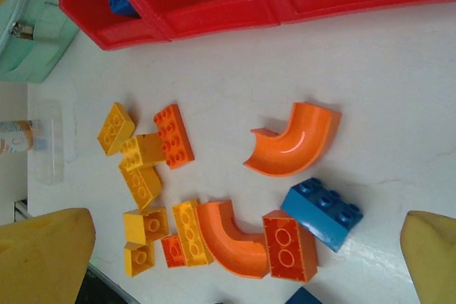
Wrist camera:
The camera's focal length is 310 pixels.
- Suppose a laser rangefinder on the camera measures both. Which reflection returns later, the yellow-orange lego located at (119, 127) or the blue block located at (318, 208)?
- the yellow-orange lego
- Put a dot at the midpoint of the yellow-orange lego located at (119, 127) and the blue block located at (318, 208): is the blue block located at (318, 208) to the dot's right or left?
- right
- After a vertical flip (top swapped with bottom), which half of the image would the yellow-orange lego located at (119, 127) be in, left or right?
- left
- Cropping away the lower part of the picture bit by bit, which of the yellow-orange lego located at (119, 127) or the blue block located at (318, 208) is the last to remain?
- the yellow-orange lego
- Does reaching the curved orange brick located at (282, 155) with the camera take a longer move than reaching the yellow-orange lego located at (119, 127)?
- no
